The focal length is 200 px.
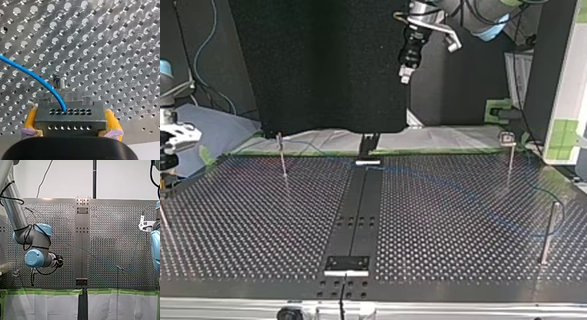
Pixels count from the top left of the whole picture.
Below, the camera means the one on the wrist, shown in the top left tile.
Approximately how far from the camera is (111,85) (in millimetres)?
309

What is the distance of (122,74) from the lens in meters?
0.302

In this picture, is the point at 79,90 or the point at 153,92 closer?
the point at 79,90

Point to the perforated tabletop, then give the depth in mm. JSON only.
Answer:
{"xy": [143, 50], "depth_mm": 285}

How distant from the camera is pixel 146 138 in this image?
0.382 metres

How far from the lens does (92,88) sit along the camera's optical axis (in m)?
0.307

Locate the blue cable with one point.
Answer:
[9,60]

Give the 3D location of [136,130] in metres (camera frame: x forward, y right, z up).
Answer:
(0.368, 0.101, -0.091)

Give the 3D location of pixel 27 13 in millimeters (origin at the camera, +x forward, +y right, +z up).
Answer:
(238, -62, 80)

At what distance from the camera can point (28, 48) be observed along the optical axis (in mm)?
260

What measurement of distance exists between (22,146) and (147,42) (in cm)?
24.5

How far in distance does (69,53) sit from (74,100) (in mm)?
151

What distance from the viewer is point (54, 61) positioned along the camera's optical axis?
275 millimetres

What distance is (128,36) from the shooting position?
272mm

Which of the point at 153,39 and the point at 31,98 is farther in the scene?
the point at 31,98

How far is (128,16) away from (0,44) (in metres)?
0.166

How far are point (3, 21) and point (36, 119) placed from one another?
0.555 feet

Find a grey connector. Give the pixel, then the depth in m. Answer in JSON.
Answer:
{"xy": [69, 117], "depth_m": 0.116}

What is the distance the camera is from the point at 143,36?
27.5 centimetres

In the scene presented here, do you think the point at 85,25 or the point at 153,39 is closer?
the point at 85,25
